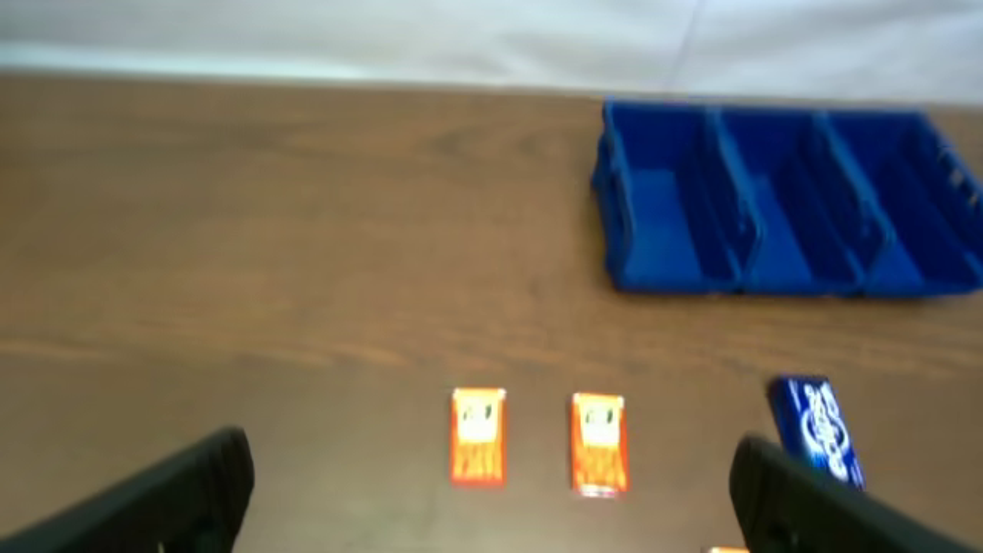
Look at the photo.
**Question:** Give the true size of the orange box at (476, 401) along its longest axis. (in millimetres)
**Answer:** I'd say 63 millimeters.

**Question:** How far back from the lens is the orange box at (476, 401)? (in millimetres)
**Answer:** Estimated at 352 millimeters.

**Question:** Quick check: width of the orange box at (476, 401)? (in millimetres)
**Answer:** It measures about 36 millimeters.

